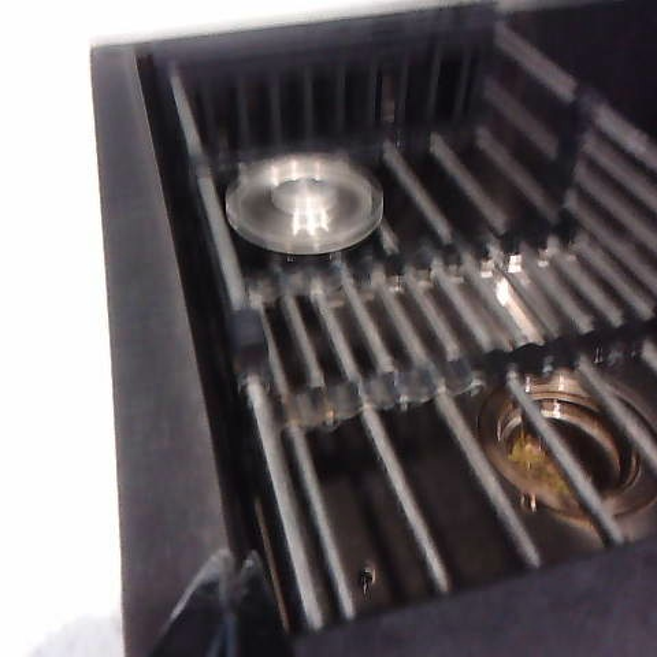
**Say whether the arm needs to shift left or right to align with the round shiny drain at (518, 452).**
right

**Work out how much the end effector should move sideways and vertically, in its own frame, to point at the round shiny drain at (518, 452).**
right 15.1 centimeters, down 18.7 centimeters

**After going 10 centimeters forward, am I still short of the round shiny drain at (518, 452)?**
yep

